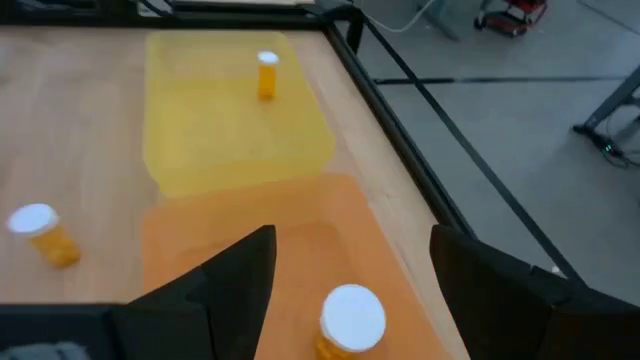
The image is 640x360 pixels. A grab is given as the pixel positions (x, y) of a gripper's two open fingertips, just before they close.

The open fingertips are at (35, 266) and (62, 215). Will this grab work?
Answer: Yes

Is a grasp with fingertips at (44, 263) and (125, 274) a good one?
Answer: No

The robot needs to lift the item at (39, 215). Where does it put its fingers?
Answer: [[17, 259], [81, 221]]

